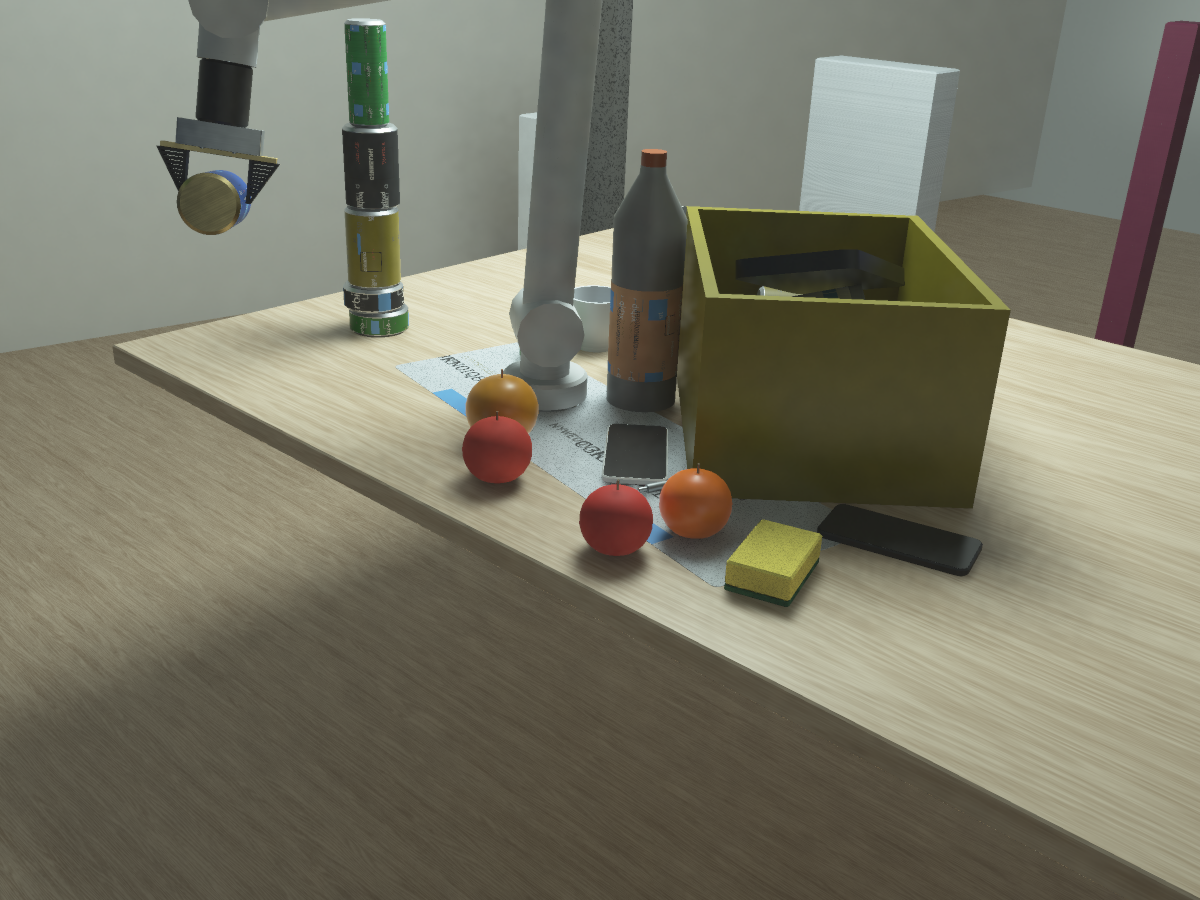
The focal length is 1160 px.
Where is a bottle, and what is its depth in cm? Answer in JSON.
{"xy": [646, 291], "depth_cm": 137.6}
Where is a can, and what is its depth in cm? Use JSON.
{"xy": [380, 323], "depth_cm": 164.6}
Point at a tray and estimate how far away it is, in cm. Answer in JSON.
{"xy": [820, 271], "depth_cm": 122.6}
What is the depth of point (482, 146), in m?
3.909
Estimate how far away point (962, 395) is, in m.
1.179
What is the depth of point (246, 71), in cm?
125.9
